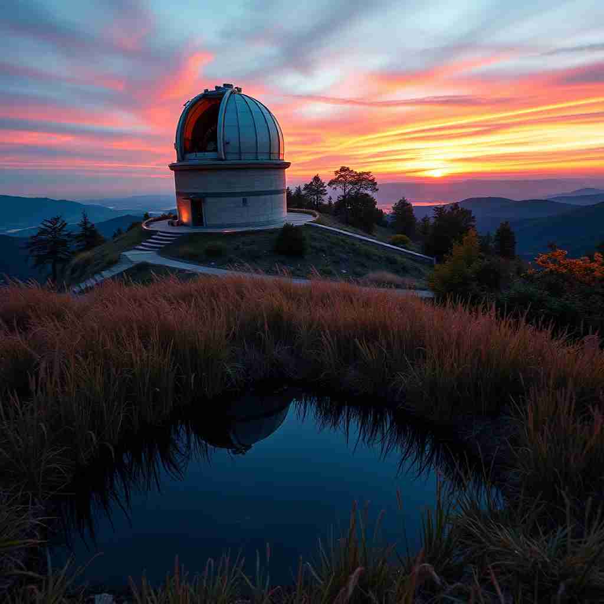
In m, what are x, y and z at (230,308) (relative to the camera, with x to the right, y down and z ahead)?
(-1.13, 0.11, 6.17)

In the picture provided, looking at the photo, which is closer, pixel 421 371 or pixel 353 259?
pixel 421 371

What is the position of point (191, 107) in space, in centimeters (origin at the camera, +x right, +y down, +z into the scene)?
(-800, -1413, 2817)

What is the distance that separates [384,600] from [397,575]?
34cm

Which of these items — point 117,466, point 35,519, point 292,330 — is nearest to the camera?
point 35,519

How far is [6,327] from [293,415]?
3722 millimetres

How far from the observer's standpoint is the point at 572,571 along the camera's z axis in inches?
75.5

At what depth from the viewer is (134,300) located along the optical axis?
23.4 ft

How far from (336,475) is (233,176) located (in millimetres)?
25520

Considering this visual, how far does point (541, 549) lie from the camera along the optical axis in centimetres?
207

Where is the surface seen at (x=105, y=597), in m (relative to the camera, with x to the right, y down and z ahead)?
(-1.17, 1.76, 2.31)

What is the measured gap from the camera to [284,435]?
4.32 metres

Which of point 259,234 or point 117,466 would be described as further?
point 259,234

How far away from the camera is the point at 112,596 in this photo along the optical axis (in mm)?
2336

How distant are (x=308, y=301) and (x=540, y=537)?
522 cm

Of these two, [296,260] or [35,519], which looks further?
[296,260]

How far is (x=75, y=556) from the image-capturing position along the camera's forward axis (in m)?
2.71

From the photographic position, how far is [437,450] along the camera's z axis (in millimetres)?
3957

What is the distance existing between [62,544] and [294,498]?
174cm

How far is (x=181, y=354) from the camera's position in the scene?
482 centimetres

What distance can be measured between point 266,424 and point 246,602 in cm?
237

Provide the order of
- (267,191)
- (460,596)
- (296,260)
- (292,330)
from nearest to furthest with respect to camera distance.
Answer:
(460,596)
(292,330)
(296,260)
(267,191)

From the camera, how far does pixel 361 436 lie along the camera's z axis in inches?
168
